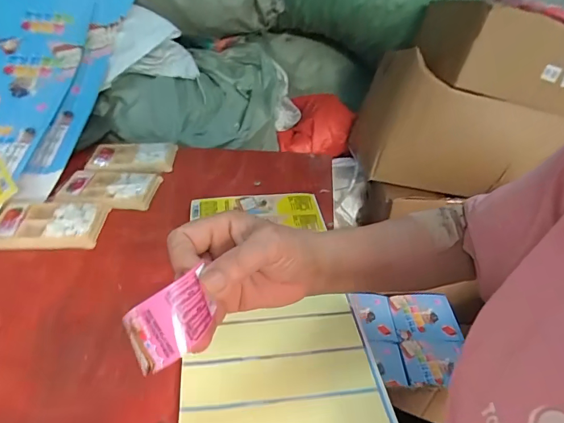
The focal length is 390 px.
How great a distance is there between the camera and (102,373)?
0.34 meters

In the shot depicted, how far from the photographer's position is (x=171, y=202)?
54.9 cm

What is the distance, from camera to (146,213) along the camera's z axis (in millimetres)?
518

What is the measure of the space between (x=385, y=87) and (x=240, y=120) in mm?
394

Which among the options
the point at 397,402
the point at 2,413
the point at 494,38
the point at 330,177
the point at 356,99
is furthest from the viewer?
the point at 356,99

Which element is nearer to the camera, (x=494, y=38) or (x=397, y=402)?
(x=397, y=402)

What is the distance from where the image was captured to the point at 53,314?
0.39m

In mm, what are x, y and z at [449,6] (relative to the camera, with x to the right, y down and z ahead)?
(358, -441, 849)

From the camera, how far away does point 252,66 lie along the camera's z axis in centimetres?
92.2

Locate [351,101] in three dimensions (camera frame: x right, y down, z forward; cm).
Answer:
(23.0, -36.7, 130.2)

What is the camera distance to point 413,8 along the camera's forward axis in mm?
999

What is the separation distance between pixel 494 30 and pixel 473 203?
1.905 ft

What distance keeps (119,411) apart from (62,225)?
260 millimetres

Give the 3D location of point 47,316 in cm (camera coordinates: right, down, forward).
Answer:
(-24.1, 10.8, 38.6)

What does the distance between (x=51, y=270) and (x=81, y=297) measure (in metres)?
0.06

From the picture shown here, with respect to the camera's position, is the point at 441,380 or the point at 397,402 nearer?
the point at 397,402

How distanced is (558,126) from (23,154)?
102.4 cm

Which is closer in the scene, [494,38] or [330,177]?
[330,177]

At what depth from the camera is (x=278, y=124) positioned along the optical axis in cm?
109.5

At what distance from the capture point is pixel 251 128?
30.29 inches

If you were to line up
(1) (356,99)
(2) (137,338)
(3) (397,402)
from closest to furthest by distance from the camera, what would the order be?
1. (2) (137,338)
2. (3) (397,402)
3. (1) (356,99)

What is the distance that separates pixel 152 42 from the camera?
26.56 inches

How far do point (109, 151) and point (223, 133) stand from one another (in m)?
0.21
